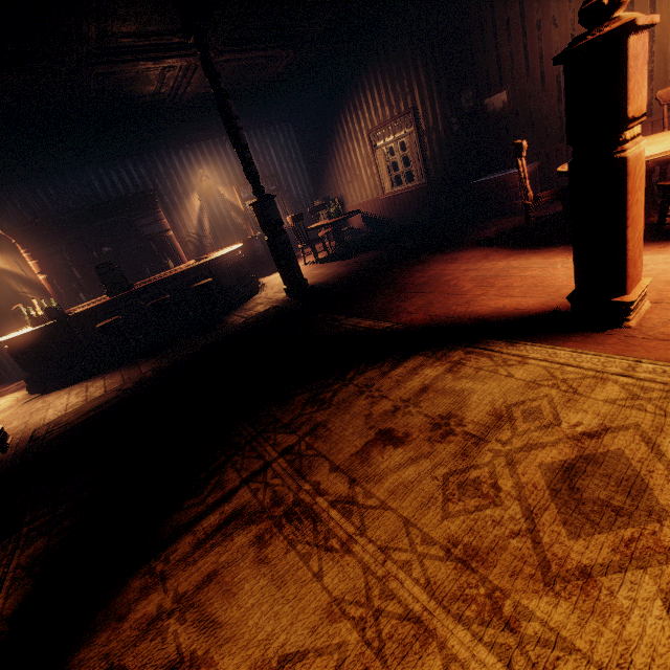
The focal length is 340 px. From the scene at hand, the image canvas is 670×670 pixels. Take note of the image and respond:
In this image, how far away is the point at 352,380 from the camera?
104 inches

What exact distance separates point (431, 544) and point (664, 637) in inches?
26.2

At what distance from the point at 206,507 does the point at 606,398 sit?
224 centimetres

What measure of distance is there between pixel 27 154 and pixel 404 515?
927cm

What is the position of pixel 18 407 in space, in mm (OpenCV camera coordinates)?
(-5007, 1150, 5297)

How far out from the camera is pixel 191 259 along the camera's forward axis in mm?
9453

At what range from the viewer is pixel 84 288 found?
785 cm

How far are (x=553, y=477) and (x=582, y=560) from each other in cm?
34

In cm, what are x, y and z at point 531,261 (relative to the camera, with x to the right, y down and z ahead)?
(221, -83, 377)

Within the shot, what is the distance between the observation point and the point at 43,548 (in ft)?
6.81

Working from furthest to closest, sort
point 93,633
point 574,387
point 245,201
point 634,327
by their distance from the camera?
1. point 245,201
2. point 634,327
3. point 574,387
4. point 93,633

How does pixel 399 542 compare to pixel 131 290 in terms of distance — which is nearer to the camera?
pixel 399 542

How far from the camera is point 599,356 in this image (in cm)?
201

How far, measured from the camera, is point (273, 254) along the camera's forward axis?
18.7ft

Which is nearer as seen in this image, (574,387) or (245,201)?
(574,387)

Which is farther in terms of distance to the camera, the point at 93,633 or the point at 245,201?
the point at 245,201

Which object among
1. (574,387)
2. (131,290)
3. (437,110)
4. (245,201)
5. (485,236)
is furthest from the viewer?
(245,201)

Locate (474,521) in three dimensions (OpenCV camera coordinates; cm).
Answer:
(57, 76, 137)

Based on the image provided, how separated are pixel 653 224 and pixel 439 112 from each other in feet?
16.9

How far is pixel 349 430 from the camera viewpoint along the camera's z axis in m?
2.12

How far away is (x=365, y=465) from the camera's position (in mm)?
1821

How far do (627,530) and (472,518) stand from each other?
20.0 inches

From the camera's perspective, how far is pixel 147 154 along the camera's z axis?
336 inches
